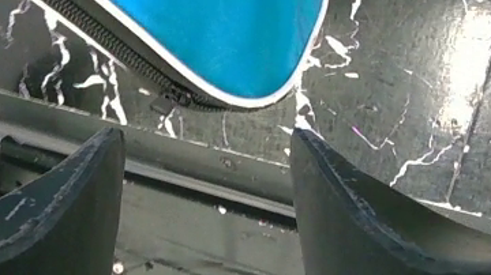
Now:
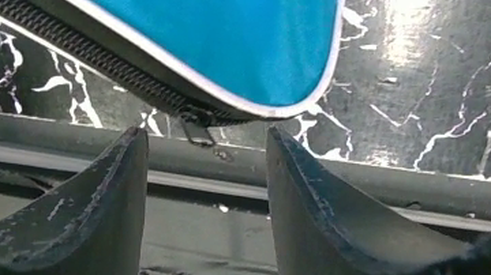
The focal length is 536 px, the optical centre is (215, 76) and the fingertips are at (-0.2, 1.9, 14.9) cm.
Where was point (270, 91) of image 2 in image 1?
[239, 86]
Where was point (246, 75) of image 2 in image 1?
[221, 69]
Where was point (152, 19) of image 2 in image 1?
[151, 18]
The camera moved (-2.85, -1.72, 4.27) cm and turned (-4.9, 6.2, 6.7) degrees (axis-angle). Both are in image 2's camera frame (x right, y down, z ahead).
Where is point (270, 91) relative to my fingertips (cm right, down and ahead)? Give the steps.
Same point in image 1: (239, 86)
Lens distortion: small
With the camera's turn undone = (239, 86) rotated by (4.9, -6.2, -6.7) degrees = (179, 41)
Parallax in x = 179 - 270 = -91 px
Pixels from centre = 179 - 215 = -36 px
Depth = (focal length * move right - pixels from centre * move ahead) / parallax = (536 * (-2.85) - (-36) * 4.27) / (-91) = (-1527.6 - (-153.72)) / (-91) = -1373.88 / (-91) = 15.1 cm
Right of the camera = (x - centre x) * depth / focal length = (270 - 215) * 15.1 / 536 = 1.5 cm
Down from the camera = (y - centre y) * depth / focal length = (91 - 76) * 15.1 / 536 = 0.4 cm
Offset = (right, down, depth) - fingertips = (1.5, 0.4, 15.1) - (-0.2, 1.9, 14.9) = (1.7, -1.5, 0.2) cm
Would closing now pinch that exact spot? maybe
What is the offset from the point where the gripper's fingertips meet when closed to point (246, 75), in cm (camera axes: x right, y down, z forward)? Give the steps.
Same point in image 1: (221, 69)
Lens distortion: small
With the camera's turn undone = (221, 69) rotated by (4.9, -6.2, -6.7) degrees = (159, 26)
Parallax in x = 159 - 246 = -87 px
Pixels from centre = 159 - 215 = -56 px
Depth = (focal length * move right - pixels from centre * move ahead) / parallax = (536 * (-2.85) - (-56) * 4.27) / (-87) = (-1527.6 - (-239.12)) / (-87) = -1288.48 / (-87) = 14.8 cm
Right of the camera = (x - centre x) * depth / focal length = (246 - 215) * 14.8 / 536 = 0.9 cm
Down from the camera = (y - centre y) * depth / focal length = (75 - 76) * 14.8 / 536 = 0.0 cm
Offset = (right, down, depth) - fingertips = (0.9, 0.0, 14.8) - (-0.2, 1.9, 14.9) = (1.1, -1.9, -0.1) cm
Would closing now pinch that exact spot? maybe
